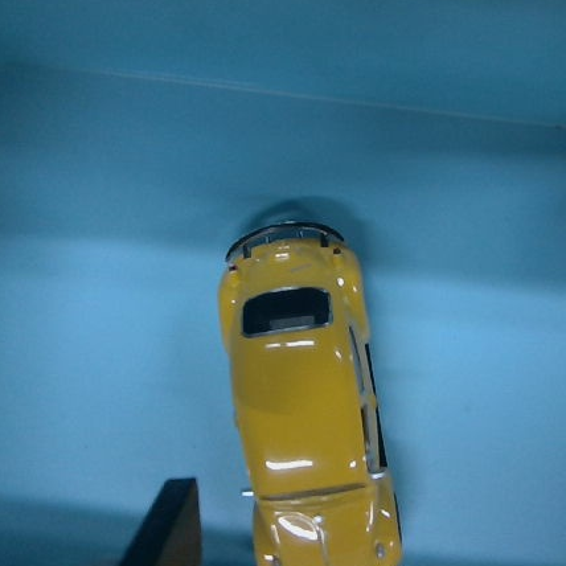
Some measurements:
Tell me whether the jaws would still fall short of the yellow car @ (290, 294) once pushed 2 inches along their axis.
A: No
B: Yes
A
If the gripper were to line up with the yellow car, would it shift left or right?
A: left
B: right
A
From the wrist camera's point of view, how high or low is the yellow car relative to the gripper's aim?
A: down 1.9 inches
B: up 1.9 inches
B
